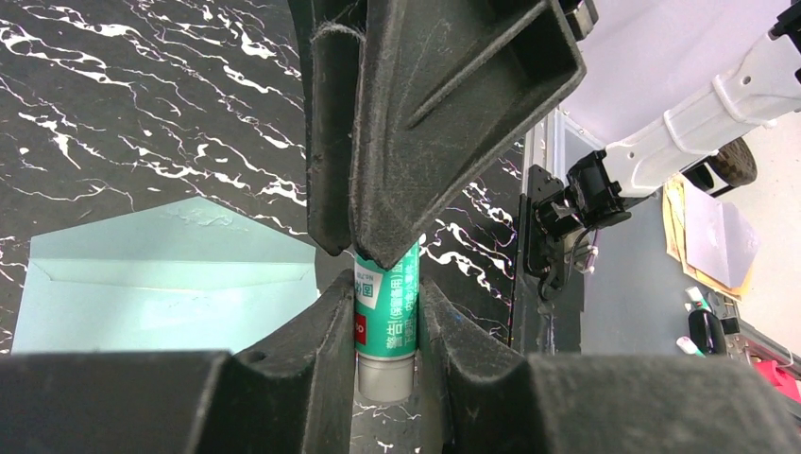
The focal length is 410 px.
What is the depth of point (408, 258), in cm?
11.5
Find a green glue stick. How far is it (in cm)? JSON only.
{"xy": [387, 288], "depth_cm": 11.4}
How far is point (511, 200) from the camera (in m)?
0.604
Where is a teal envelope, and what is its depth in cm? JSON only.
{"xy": [174, 276], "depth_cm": 33.8}
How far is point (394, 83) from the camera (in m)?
0.097
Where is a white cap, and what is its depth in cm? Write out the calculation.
Pixel: (384, 375)
Edge pixels: (386, 360), (386, 402)
Size in pixels = 402 - 360 = 42 px
Physical size ≈ 1.3 cm
Depth = focal length × physical size / size in pixels = 410 × 1.3 / 42 = 12.7 cm
